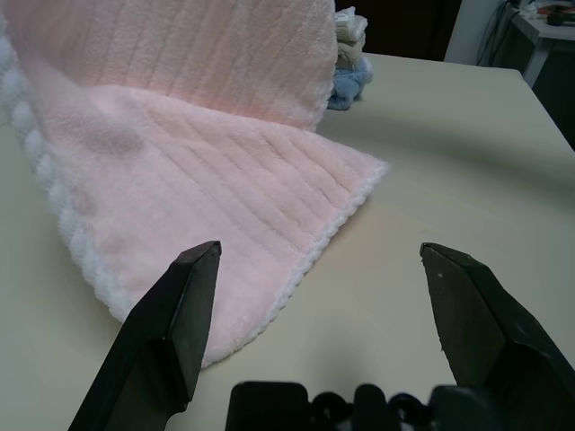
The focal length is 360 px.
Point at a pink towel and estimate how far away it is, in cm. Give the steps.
Position in the image: (166, 116)
Endpoints: (40, 182), (376, 182)
Span in the image = 376 - 40 = 336 px
True span: about 20.0 cm
Depth = focal length * true span / span in the image = 360 * 20.0 / 336 = 21.4 cm
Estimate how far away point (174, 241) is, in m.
0.192
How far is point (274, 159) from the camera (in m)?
0.244
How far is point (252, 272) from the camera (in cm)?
20.7
